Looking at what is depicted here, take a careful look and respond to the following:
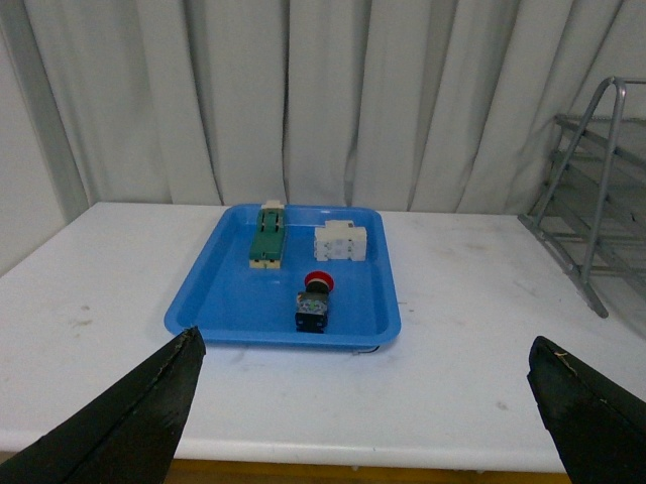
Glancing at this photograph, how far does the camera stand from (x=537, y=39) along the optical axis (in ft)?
1.853

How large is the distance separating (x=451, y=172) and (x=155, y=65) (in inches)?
19.96

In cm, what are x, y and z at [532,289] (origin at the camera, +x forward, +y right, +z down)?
(54.7, 28.6, 5.7)

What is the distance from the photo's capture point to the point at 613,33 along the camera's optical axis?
561 mm

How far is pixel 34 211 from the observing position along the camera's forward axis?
625 mm

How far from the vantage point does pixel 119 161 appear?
705 mm

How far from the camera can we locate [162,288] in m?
0.539

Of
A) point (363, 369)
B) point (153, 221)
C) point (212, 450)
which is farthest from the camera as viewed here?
point (153, 221)

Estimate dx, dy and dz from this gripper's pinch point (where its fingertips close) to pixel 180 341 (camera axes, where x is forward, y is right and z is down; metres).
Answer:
(-0.012, -0.041, -0.001)

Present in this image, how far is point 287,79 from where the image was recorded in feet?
2.034

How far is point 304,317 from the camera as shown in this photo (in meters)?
0.452

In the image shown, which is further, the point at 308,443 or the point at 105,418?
the point at 308,443

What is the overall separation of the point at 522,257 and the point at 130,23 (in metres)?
0.679

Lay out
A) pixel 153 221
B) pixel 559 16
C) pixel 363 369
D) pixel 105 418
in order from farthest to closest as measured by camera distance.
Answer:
pixel 153 221 → pixel 559 16 → pixel 363 369 → pixel 105 418

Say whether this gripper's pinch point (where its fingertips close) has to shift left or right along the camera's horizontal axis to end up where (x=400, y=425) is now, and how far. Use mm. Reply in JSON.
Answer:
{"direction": "right", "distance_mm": 63}

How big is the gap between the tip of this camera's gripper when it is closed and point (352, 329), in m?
0.383

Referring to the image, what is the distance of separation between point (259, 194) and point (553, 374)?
26.37 inches

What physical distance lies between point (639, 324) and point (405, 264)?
0.296 m

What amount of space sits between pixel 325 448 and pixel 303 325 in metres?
0.140

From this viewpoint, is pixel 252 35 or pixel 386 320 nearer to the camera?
pixel 386 320

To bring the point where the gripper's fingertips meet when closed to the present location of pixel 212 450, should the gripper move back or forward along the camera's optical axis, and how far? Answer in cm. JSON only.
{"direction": "forward", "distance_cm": 24.8}

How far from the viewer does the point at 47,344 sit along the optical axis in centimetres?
45.0

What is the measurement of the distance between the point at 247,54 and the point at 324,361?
0.448 m

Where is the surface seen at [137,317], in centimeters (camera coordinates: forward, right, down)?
(49.1, -22.6, 8.4)

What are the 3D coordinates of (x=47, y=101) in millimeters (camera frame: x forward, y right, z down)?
(638, -439, -235)

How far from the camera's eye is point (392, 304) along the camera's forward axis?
1.555ft

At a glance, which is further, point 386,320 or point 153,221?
point 153,221
